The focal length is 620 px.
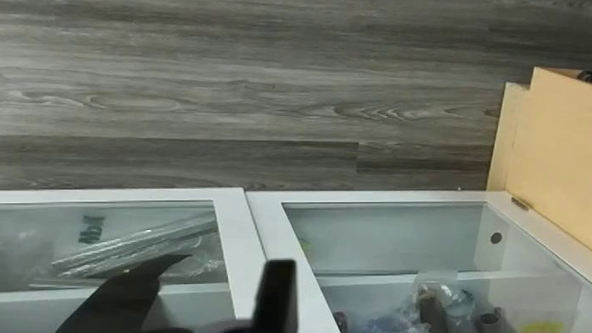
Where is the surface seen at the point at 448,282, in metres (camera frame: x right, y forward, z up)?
(0.266, 1.051, -0.203)

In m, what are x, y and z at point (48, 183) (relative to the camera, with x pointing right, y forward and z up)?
(-0.501, 1.318, -0.039)

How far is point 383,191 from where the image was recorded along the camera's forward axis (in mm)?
1480

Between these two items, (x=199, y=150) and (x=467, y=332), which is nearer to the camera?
(x=467, y=332)

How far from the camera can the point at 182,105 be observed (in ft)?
4.331

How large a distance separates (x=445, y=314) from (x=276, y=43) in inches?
25.65

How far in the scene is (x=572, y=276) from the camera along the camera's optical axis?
42.81 inches

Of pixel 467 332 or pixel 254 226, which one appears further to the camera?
pixel 254 226

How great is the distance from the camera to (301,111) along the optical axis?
137.4cm

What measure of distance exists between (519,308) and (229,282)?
0.553 meters

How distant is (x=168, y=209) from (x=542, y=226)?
0.762 m

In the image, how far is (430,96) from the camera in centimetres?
142.2

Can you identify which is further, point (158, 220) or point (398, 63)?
point (398, 63)

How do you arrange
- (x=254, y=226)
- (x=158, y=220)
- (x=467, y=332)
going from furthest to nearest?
(x=158, y=220) > (x=254, y=226) > (x=467, y=332)

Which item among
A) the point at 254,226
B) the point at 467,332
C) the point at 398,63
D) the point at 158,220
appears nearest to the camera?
the point at 467,332

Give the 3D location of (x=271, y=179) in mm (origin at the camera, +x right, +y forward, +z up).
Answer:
(-55, 1412, -31)

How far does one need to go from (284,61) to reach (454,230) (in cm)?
53.6

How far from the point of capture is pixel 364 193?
136.6 cm

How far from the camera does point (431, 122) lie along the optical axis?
1446mm

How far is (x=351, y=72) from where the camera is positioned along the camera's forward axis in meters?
1.367

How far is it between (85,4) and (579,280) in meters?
1.039

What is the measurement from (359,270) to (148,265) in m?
0.482

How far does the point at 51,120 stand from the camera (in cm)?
128.1
